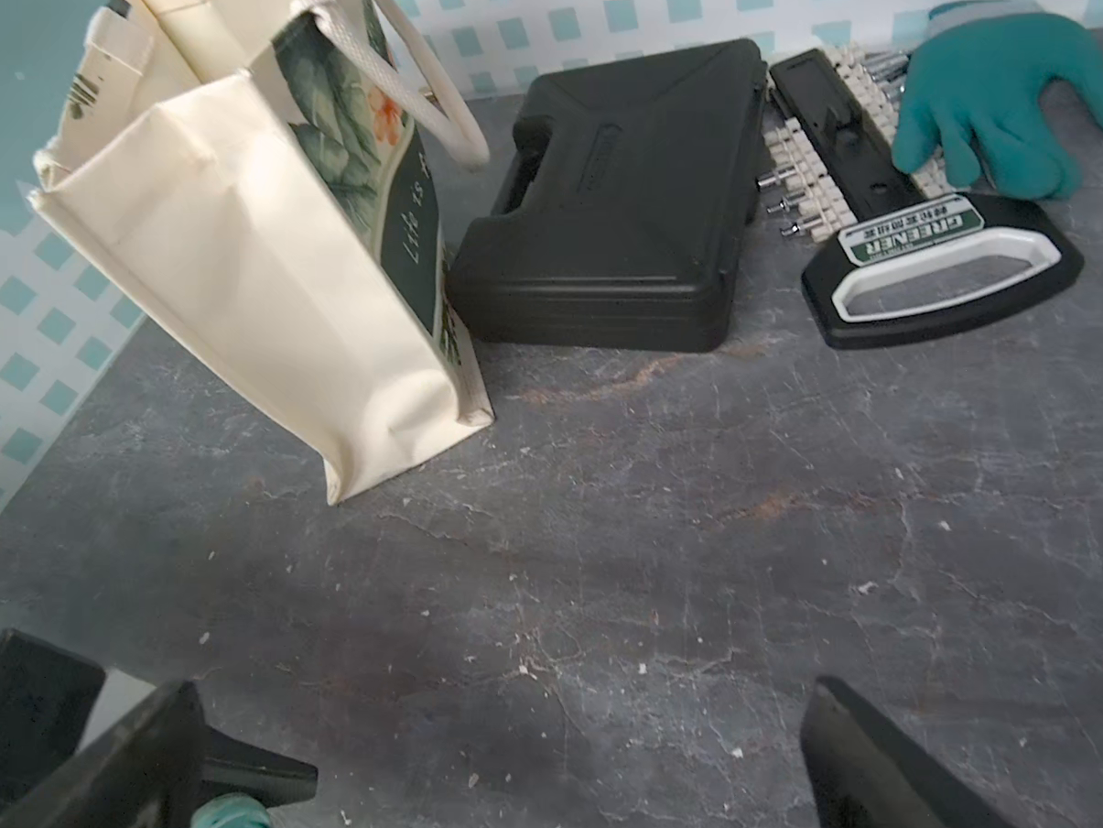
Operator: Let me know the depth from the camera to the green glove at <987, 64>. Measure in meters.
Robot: 0.402 m.
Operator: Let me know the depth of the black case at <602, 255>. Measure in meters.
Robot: 0.390 m.
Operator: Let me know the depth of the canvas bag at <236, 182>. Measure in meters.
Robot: 0.301 m.
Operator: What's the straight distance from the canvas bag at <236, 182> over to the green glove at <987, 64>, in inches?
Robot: 18.5 in.
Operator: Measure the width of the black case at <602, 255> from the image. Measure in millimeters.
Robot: 198 mm.
